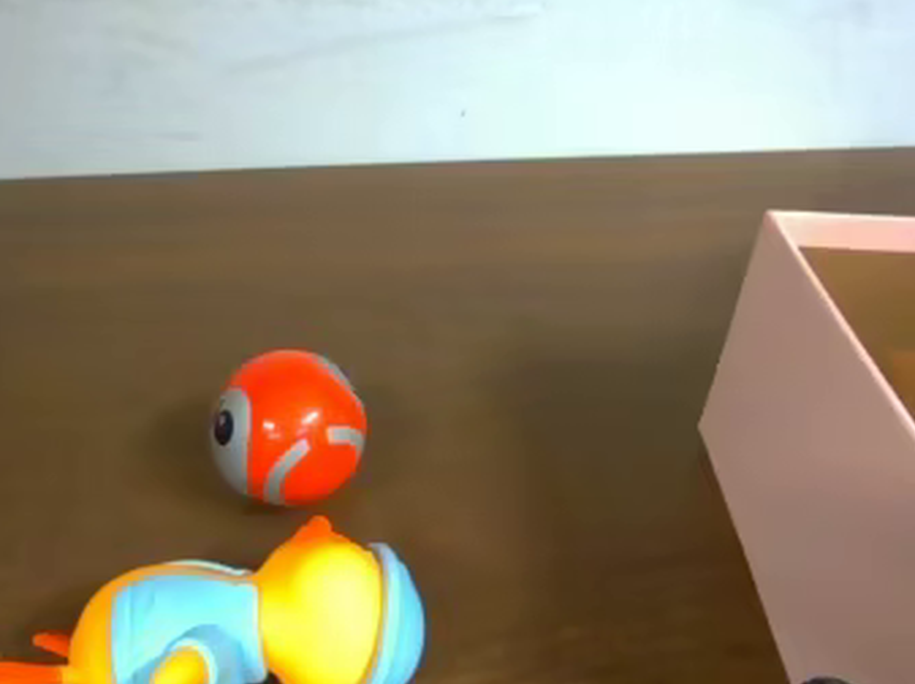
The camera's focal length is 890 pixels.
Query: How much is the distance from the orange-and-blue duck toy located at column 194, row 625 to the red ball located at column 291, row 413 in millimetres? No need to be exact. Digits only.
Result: 95
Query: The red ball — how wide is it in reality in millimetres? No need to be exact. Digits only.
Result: 55
